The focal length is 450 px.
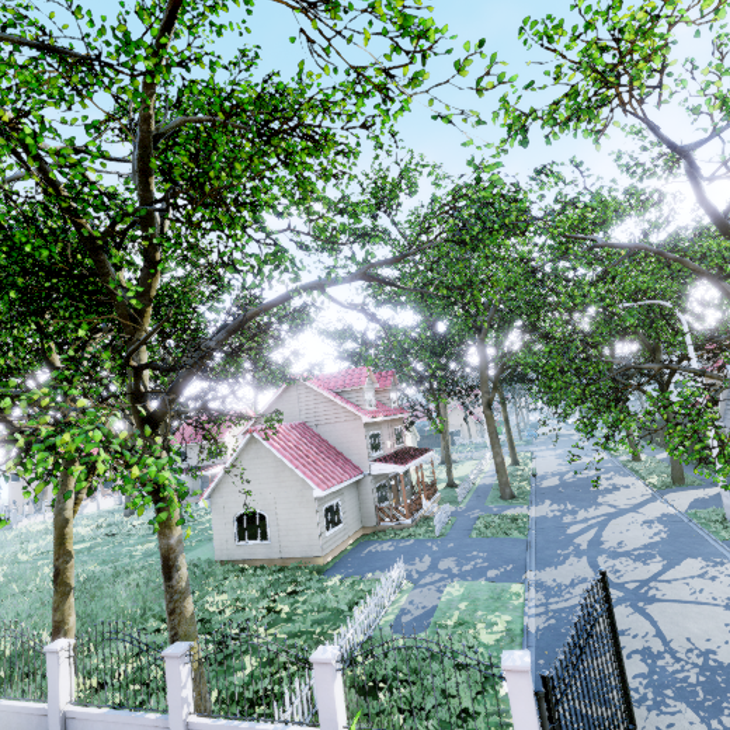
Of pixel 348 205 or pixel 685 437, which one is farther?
pixel 685 437

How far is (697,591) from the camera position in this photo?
13572 mm

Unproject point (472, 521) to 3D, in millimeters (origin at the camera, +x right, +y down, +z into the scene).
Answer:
(6022, 8690, 25127)

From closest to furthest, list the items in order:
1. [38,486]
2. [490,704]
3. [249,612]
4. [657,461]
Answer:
1. [38,486]
2. [490,704]
3. [249,612]
4. [657,461]

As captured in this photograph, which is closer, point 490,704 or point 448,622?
point 490,704

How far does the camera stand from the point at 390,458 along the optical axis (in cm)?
2727

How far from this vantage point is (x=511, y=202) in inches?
420

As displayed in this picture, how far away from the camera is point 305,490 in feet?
70.8

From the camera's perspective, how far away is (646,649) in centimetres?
1110

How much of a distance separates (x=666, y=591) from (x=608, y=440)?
15.8 feet

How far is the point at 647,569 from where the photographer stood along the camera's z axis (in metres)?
15.7

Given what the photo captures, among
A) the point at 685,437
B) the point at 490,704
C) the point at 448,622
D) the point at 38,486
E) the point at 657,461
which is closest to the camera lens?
the point at 38,486

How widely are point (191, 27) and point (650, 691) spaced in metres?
16.6

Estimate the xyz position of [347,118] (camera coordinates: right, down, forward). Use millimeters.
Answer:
(-436, -6327, 11339)

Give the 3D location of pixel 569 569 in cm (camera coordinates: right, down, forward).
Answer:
(765, 761, 1677)

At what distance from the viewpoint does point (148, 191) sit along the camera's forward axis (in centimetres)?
1011

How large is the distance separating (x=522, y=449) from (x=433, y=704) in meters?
49.7

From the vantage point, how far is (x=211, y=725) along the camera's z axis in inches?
350

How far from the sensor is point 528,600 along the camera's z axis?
14.8 meters

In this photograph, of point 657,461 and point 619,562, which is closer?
point 619,562

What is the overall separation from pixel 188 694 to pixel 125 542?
28114mm

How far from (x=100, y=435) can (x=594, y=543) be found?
65.4 feet

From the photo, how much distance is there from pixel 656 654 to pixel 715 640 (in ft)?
5.35
